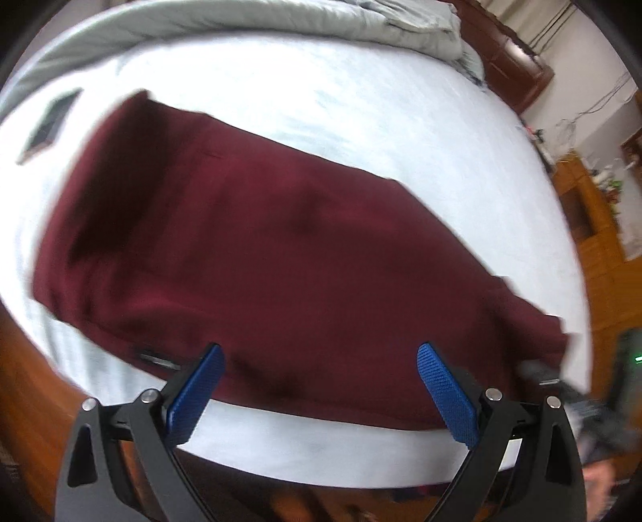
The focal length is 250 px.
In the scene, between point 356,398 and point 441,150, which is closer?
point 356,398

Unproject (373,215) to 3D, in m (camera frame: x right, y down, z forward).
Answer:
(0.046, -0.050, 0.199)

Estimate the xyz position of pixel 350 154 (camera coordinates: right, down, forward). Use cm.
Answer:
(3.6, -13.1, 24.7)

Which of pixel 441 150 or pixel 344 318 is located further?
pixel 441 150

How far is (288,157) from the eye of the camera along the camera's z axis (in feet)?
0.638

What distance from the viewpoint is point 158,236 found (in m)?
0.138

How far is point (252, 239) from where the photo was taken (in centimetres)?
15.9

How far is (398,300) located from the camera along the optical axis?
181mm

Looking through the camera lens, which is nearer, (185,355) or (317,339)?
(185,355)

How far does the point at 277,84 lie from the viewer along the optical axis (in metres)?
0.260

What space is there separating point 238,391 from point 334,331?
0.073m

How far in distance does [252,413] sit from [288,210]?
14.1 cm

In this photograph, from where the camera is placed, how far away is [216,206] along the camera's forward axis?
15.8 centimetres

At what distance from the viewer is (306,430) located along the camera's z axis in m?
0.141

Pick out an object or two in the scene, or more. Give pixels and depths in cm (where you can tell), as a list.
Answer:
- white bed (361,105): 31.1 cm
- phone (50,124)
- grey duvet (280,20)

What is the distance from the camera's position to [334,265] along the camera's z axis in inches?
6.84

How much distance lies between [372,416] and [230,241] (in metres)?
0.155

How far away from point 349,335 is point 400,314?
0.045m
